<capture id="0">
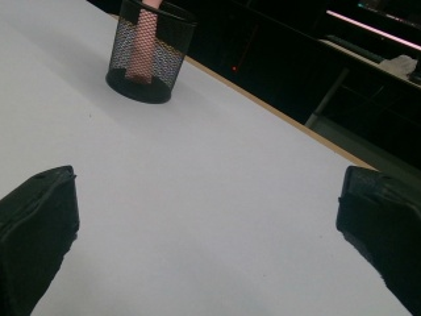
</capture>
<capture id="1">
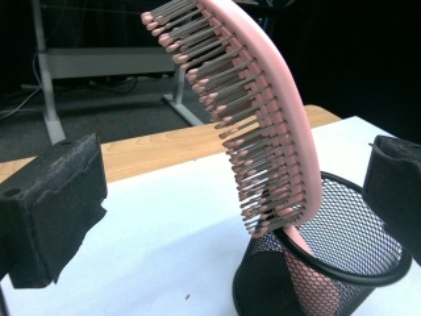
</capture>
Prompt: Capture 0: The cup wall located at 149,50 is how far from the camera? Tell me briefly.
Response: Close to 295 mm.

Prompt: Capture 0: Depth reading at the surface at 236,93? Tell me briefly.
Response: Looks like 480 mm.

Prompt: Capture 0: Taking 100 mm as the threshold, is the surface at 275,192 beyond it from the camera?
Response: Yes.

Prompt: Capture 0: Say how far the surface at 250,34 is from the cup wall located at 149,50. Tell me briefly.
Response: Approximately 1667 mm.

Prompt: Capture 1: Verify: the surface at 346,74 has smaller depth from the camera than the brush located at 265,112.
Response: No.

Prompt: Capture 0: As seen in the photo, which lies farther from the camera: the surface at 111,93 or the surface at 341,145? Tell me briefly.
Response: The surface at 341,145 is the more distant one.

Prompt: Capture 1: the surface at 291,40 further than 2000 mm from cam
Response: No.

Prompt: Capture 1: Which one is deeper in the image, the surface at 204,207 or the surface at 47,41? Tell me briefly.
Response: That's the surface at 47,41.

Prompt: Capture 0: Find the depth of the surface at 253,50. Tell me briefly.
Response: The depth is 1814 mm.

